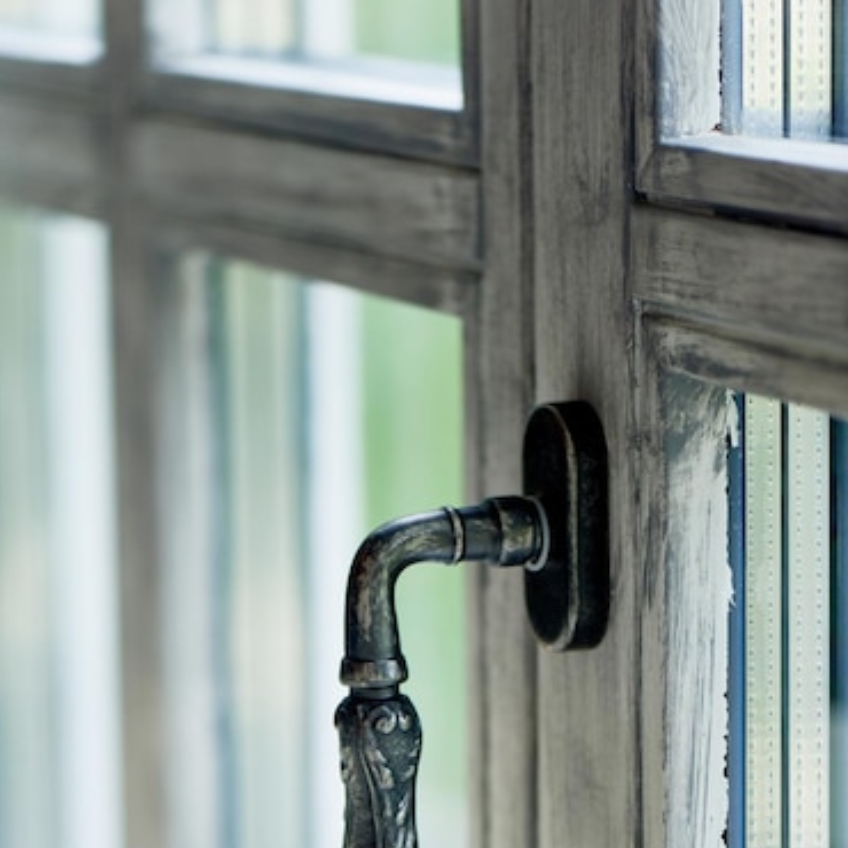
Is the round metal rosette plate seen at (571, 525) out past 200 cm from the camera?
Nope
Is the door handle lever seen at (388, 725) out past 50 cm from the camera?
Yep
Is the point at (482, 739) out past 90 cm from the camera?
Yep
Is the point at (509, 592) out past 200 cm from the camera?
Nope
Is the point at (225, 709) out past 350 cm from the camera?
Nope
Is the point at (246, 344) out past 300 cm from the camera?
Nope
